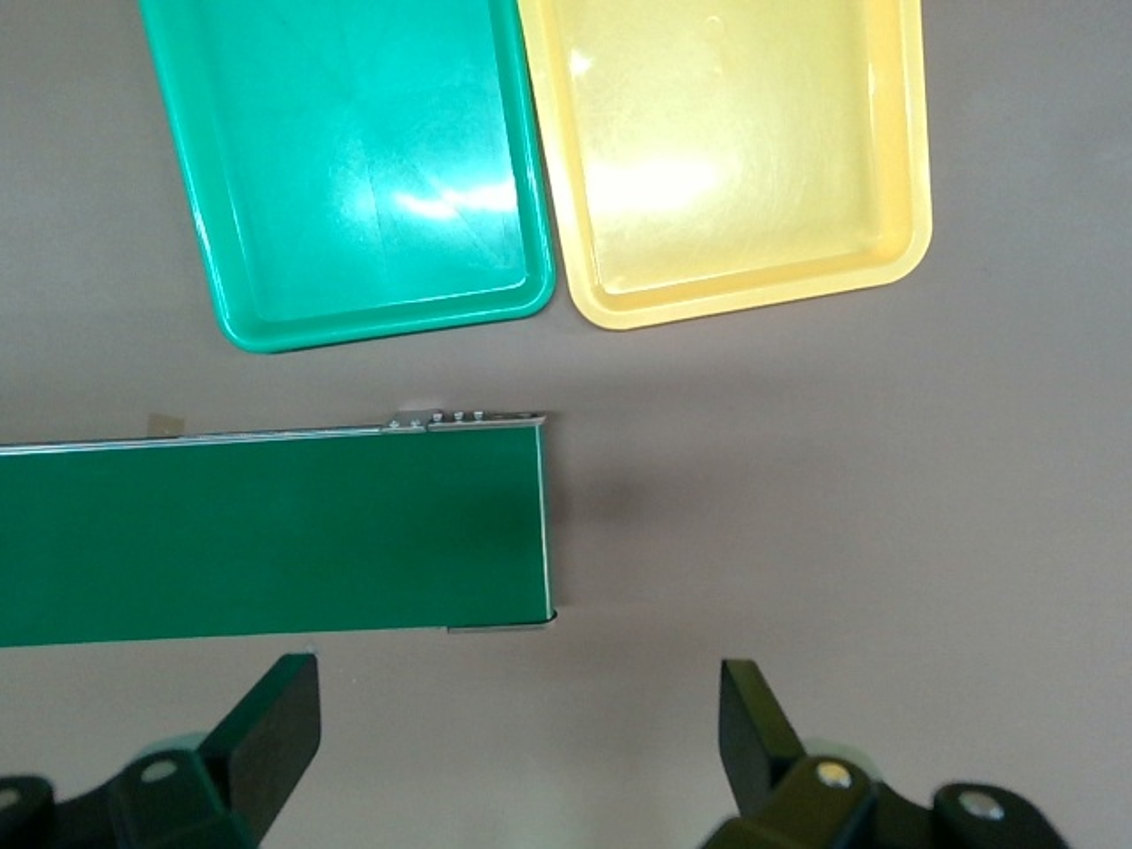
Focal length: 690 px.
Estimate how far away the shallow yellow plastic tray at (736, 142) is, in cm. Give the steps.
True size: about 26.4 cm
Edges: (548, 165), (925, 145)
Size in pixels = sqrt((925 - 548)^2 + (165 - 145)^2) = 378 px
Depth = focal length * true size / size in pixels = 690 * 26.4 / 378 = 48.2 cm
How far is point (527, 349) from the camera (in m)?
0.532
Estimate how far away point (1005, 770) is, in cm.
61.8
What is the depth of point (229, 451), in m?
0.476
